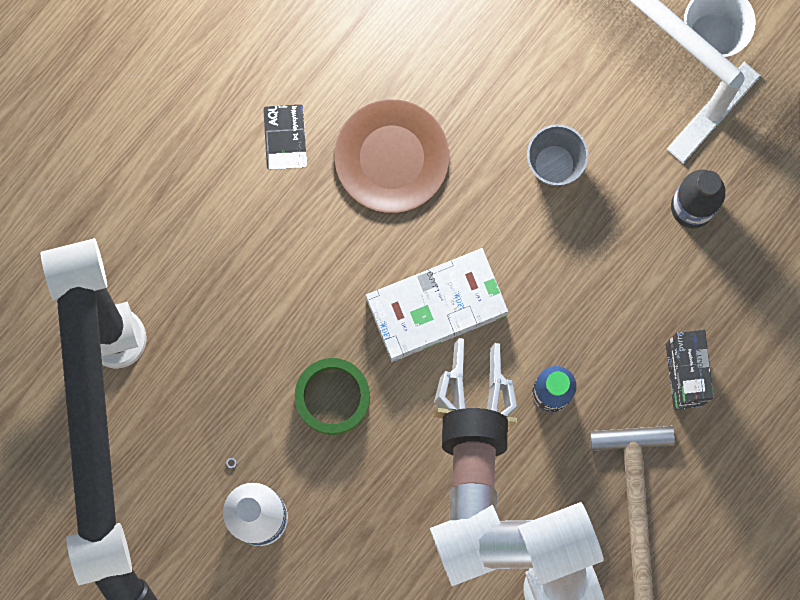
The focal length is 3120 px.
Q1. Is the camera more than 8 m away from the bottle near [554, 389]? Yes or no?
A1. No

Q2. Determine the distance from the box near [437, 305] to the point at [65, 99]. Reply in plain English.
A2. I get 0.58 m.

Q3. Please tell me the depth of the box near [437, 305] as seen from the camera. Reply in plain English.
A3. That's 4.13 m.

Q4. The cup near [722, 23] — depth? Reply in plain English.
A4. 4.06 m or so.

Q5. Please tell me the depth of the point at [364, 342] as seen from the camera. Reply in plain English.
A5. Looks like 4.19 m.

